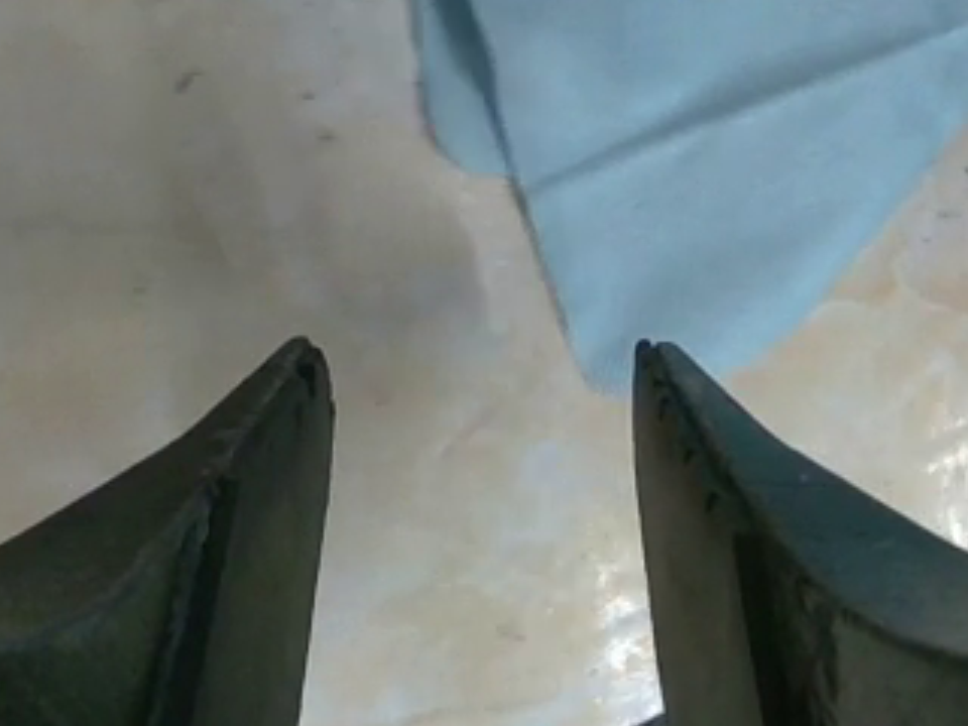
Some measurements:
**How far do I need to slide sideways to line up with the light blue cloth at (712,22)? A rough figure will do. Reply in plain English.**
The left/right displacement of the light blue cloth at (712,22) relative to the tool tip is 3cm to the right.

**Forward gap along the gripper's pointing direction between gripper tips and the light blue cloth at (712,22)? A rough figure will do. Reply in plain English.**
Along the gripper's pointing direction, the light blue cloth at (712,22) lies ahead of the fingertips by 5cm.

